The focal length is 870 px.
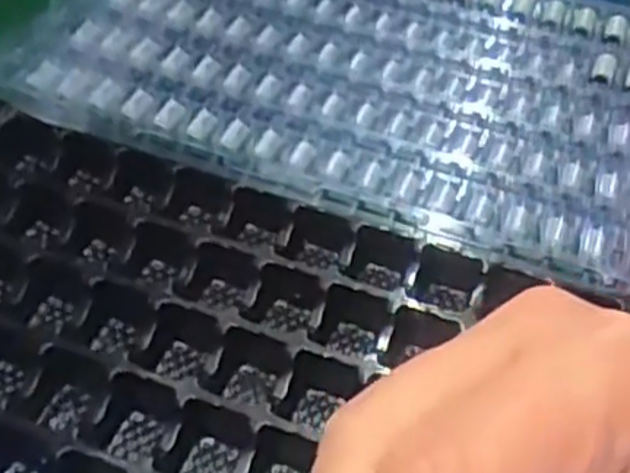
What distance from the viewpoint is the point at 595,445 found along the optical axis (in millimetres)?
145

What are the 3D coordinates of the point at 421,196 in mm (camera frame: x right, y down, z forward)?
(54, -20, 432)

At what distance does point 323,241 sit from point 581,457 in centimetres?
29.5

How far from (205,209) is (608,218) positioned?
207 mm

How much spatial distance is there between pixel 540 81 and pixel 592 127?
4.7 cm

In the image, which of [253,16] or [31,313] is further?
[253,16]

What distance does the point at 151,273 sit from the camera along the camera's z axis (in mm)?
435

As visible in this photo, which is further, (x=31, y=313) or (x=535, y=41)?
(x=535, y=41)

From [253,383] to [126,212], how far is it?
103 mm

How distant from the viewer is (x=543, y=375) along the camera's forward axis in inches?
6.07

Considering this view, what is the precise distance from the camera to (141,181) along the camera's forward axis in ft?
1.487

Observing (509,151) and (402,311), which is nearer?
(402,311)

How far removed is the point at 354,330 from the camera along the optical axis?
0.406 m

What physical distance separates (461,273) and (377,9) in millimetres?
210

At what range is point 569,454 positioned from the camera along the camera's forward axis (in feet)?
0.473

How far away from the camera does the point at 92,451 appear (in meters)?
0.342

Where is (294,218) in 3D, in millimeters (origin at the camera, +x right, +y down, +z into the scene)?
(-10, -9, 427)

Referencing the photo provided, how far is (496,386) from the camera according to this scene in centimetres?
15.7

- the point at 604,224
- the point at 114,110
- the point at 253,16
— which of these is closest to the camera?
the point at 604,224

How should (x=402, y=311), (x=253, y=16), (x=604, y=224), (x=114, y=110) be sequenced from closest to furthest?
(x=402, y=311) < (x=604, y=224) < (x=114, y=110) < (x=253, y=16)

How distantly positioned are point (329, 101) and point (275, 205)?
3.92 inches

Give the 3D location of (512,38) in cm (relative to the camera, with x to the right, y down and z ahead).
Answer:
(12.0, -12.0, 51.5)

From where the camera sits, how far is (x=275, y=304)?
41.4cm
